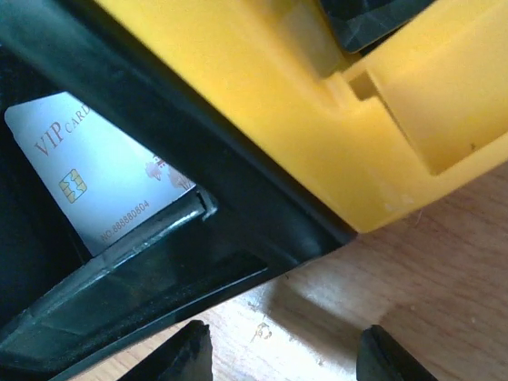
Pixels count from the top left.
- How far is the white credit card at 106,182 from the end of the gripper fingers, in millimetres? Tell me briefly.
- The separation between the fingertips and the white credit card at 106,182 measures 77 millimeters.
